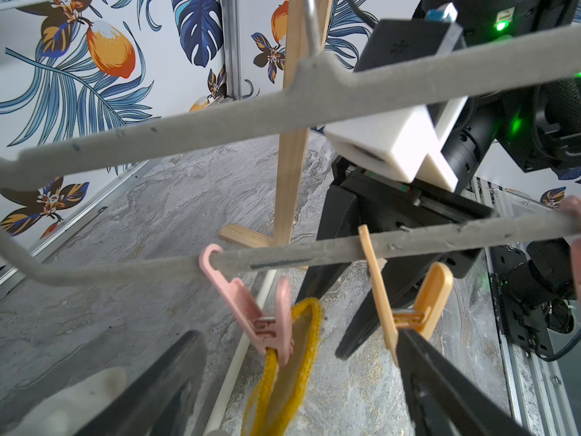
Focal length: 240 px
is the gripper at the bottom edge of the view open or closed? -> it's open
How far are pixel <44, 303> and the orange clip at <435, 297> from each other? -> approx. 47.4 cm
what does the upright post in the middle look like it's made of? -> it looks like it's made of light-coloured wood.
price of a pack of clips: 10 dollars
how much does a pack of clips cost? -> a pack of clips costs 10 dollars.
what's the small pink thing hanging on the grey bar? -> a clothespin
